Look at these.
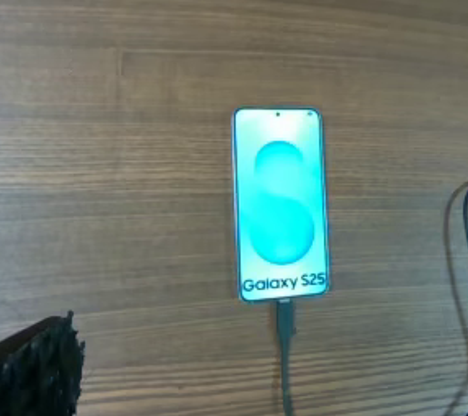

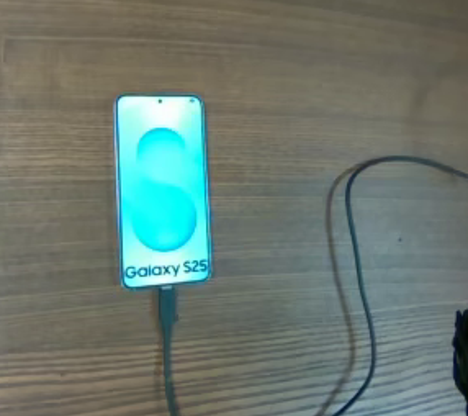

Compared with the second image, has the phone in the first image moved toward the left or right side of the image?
Right
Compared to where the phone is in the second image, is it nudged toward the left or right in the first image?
Right
